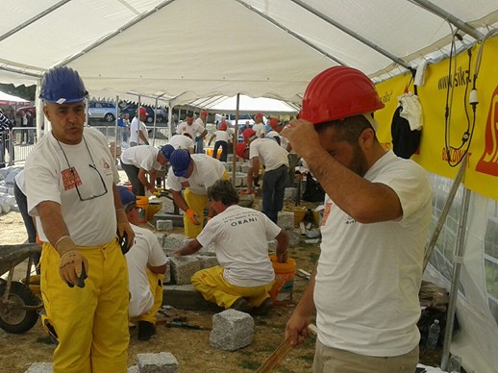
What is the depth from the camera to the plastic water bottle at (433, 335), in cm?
489.8
